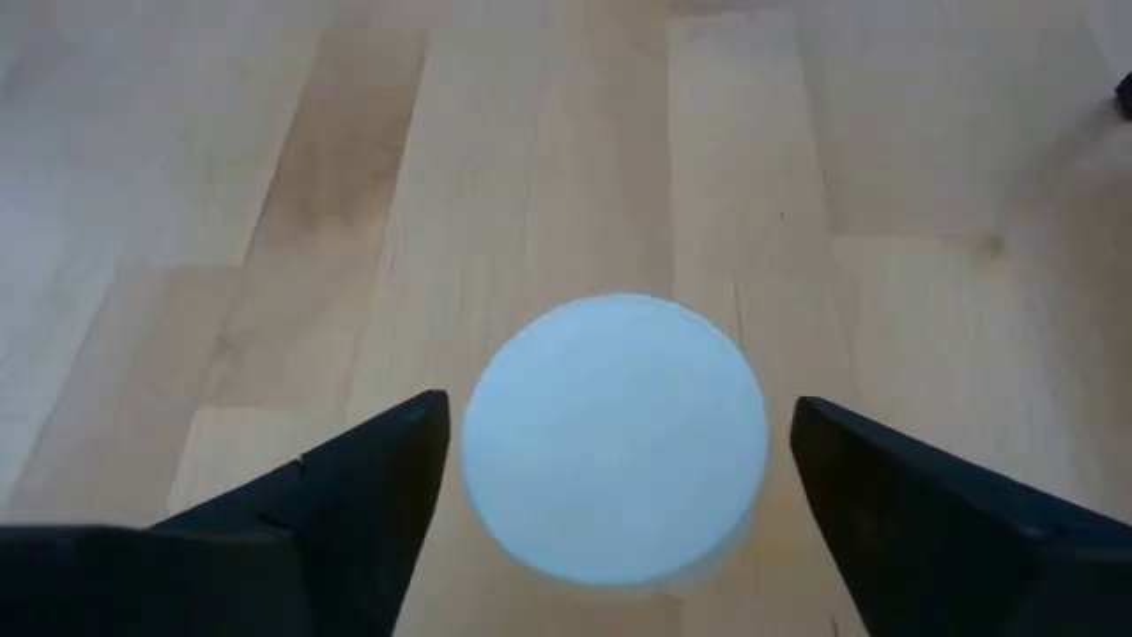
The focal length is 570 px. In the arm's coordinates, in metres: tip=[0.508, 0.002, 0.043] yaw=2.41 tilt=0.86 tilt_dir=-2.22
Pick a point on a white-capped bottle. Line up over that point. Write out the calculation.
White-capped bottle: at (618, 437)
Where the gripper would land: (624, 424)
Gap right in the picture ≈ -0.001 m
Gap up in the picture ≈ -0.011 m
Picture right, in the arm's axes = (cos(yaw), sin(yaw)) = (cos(2.41), sin(2.41)) = (-0.744, 0.668)
Picture up, in the arm's axes = (-sin(yaw), cos(yaw)) = (-0.668, -0.744)
Move = gap right × picture right + gap up × picture up = -0.001 × (-0.744, 0.668) + (-0.011) × (-0.668, -0.744) = (0.008, 0.008) m
Goal = tip + move = (0.508, 0.002) + (0.008, 0.008) = (0.516, 0.010) m
Distance to move = √(0.008² + 0.008²) = 0.011 m
Lined up before moving (within 0.02 m)? 0.011 < 0.02, so yes
